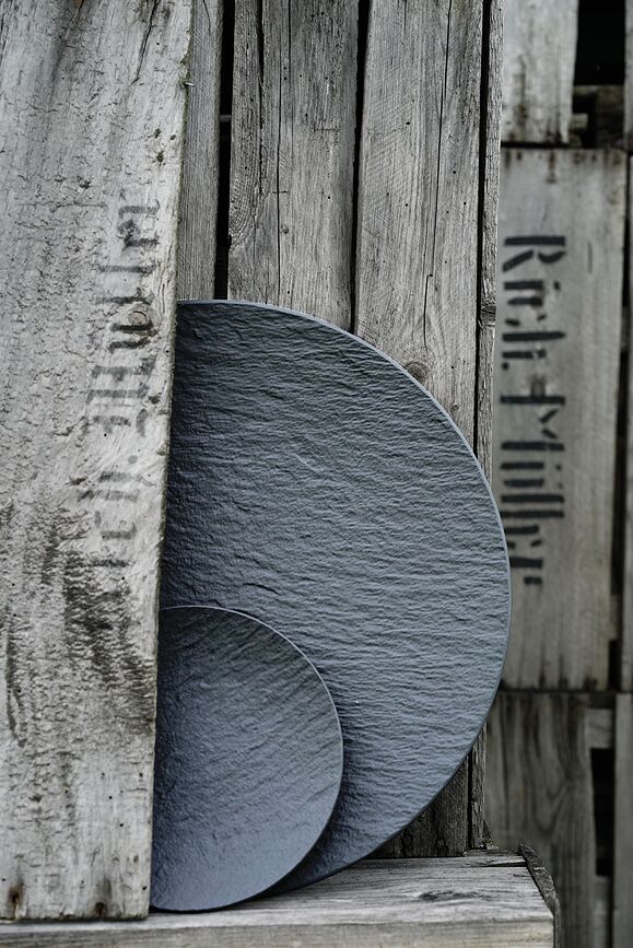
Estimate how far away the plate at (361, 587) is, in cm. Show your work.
Edges: (180, 302), (411, 823)
Actual span ~ 30.6 cm
Apparent span = sqrt((411 - 180)**2 + (823 - 302)**2) = 570 px
Focal length ~ 1450 px
Depth = focal length * actual span / apparent span = 1450 * 30.6 / 570 = 77.8 cm
